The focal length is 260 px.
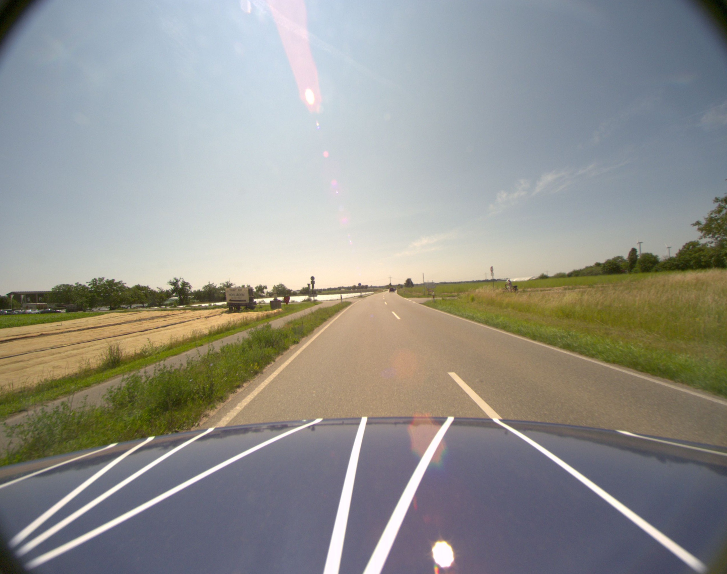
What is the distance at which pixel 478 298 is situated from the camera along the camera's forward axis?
2058 cm

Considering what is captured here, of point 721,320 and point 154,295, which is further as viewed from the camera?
point 154,295

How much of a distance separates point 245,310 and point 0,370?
2067 centimetres

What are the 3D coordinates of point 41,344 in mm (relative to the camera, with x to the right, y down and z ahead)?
(-21332, 3599, 16847)

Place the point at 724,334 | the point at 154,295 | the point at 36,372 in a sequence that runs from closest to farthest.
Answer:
the point at 724,334 < the point at 36,372 < the point at 154,295

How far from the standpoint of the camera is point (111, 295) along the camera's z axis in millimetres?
62704

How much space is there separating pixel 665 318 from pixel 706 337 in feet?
6.20

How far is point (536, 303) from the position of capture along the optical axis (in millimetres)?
13605

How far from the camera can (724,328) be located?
21.8ft

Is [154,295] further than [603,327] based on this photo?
Yes

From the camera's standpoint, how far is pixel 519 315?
44.2ft

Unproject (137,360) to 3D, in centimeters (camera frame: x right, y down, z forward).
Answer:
(-797, 245, 893)

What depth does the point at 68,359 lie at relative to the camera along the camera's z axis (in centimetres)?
1181

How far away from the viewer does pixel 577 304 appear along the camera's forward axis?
11.1m

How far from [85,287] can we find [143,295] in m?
10.9

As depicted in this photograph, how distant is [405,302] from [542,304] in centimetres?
1421

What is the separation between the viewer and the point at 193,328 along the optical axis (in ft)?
66.5

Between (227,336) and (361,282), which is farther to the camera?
(361,282)

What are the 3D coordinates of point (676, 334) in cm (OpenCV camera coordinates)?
(885, 128, 726)

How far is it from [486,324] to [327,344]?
6.50 metres

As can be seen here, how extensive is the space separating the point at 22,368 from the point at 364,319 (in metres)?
14.3

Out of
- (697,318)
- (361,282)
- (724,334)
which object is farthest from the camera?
(361,282)

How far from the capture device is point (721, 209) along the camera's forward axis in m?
18.7
